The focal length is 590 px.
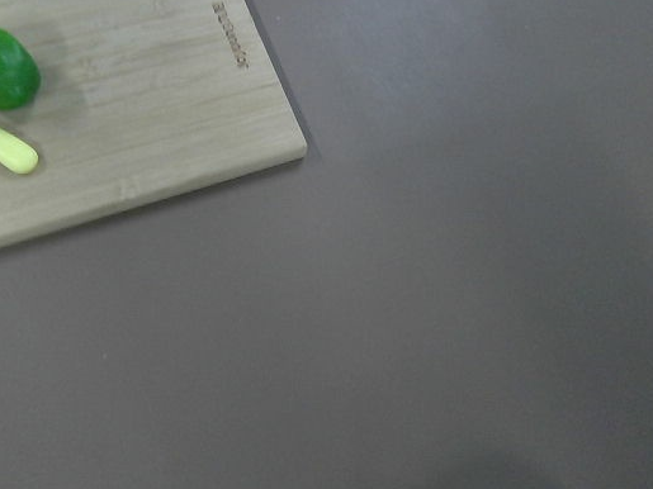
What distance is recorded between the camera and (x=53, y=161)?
1.404ft

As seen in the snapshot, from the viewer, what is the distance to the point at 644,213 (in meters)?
0.52

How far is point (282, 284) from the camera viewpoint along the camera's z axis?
1.463ft

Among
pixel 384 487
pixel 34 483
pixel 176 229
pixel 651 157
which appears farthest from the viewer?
pixel 651 157

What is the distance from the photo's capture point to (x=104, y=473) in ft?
1.26

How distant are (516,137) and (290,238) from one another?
0.735 feet

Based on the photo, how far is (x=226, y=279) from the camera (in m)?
0.44

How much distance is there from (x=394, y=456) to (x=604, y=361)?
18.5 centimetres

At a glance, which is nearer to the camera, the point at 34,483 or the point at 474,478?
the point at 34,483

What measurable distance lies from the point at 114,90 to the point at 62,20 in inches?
3.05

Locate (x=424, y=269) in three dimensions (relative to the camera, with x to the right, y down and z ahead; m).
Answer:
(0.077, 0.019, 0.470)

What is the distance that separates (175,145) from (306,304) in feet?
0.52

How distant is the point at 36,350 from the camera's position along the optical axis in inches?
15.78

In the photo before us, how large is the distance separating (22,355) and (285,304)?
0.19 metres

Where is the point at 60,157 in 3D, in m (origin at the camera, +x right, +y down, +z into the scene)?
(-0.198, -0.065, 0.430)

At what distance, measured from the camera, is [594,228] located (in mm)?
507

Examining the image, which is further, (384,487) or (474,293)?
(474,293)

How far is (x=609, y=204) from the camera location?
20.38 inches

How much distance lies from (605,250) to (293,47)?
0.32 meters

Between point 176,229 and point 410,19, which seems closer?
point 176,229

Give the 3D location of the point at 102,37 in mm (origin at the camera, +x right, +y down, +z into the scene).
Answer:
(-182, -168, 468)

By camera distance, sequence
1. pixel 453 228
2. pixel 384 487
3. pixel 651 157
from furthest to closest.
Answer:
pixel 651 157 → pixel 453 228 → pixel 384 487

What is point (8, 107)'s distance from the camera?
420 mm
